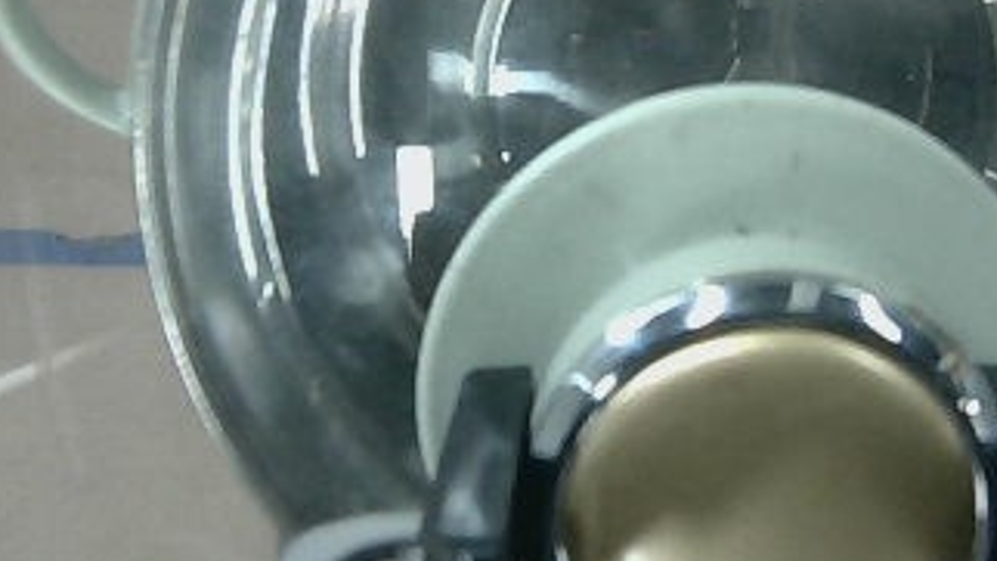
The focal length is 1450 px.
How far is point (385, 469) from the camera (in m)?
0.221
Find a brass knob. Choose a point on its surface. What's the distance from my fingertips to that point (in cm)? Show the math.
Where the fingertips would meet: at (755, 455), depth ≈ 15.9 cm
Brass knob: at (766, 519), depth ≈ 13.1 cm
Ahead = object depth − fingertip depth = 13.1 − 15.9 = -2.8 cm
Right of the fingertips ≈ -0.1 cm
Down from the fingertips ≈ -0.1 cm
Total distance = √(ahead² + right² + down²) = √((-2.8)² + (-0.1)² + (-0.1)²) = 2.8 cm
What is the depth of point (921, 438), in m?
0.130
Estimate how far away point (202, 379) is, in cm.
21.2
